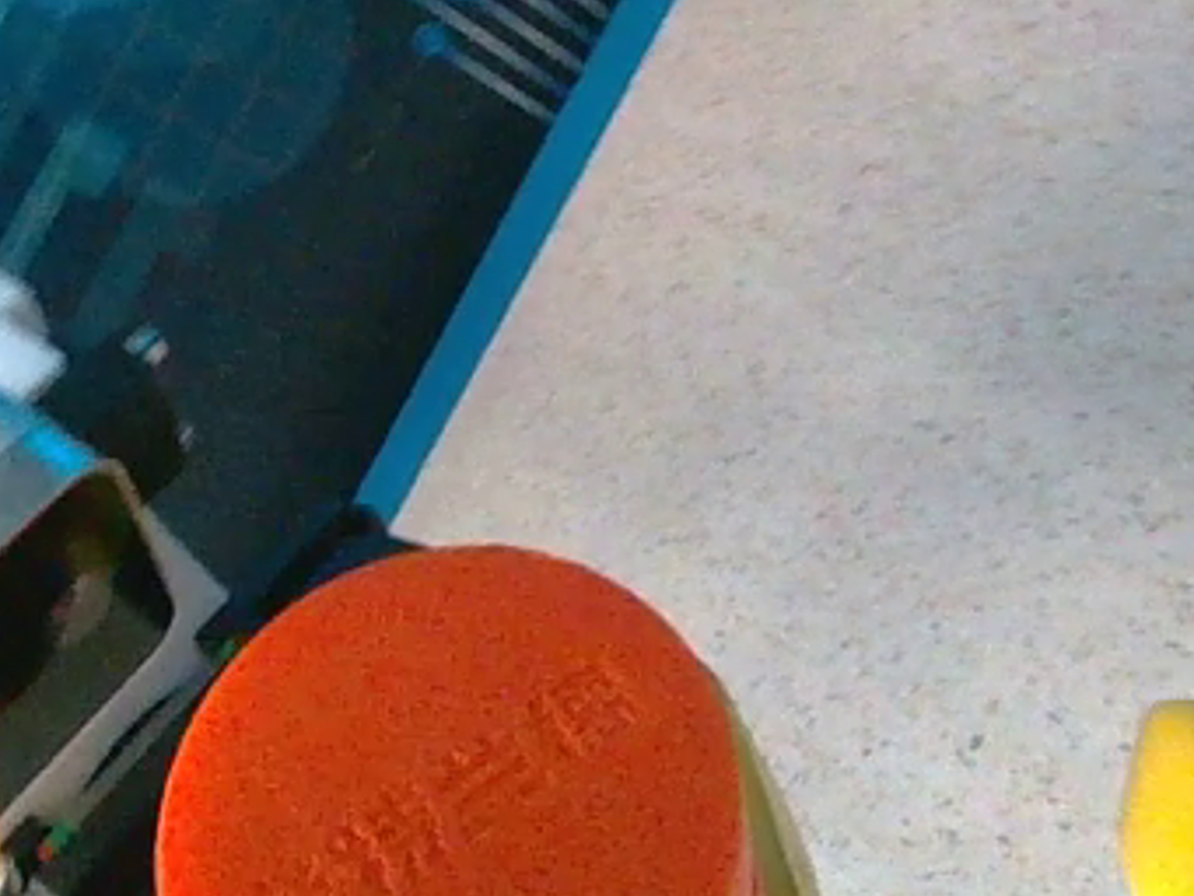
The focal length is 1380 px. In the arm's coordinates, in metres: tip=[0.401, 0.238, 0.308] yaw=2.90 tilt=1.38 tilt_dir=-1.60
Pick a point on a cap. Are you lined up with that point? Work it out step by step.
Cap: pixel (460, 813)
Spot straight below the gripper: (767, 868)
Error right in the picture ≈ -0.017 m
Error up in the picture ≈ 0.005 m
Picture right, in the arm's axes = (cos(yaw), sin(yaw)) = (cos(2.90), sin(2.90)) = (-0.971, 0.239)
Picture up, in the arm's axes = (-sin(yaw), cos(yaw)) = (-0.239, -0.971)
Move = error right × picture right + error up × picture up = -0.017 × (-0.971, 0.239) + 0.005 × (-0.239, -0.971) = (0.015, -0.009) m
New position = tip + move = (0.401, 0.238) + (0.015, -0.009) = (0.416, 0.229) m
Length of the move = √(0.015² + (-0.009)²) = 0.017 m
Lined up (within 0.02 m)? 0.017 < 0.02, so yes
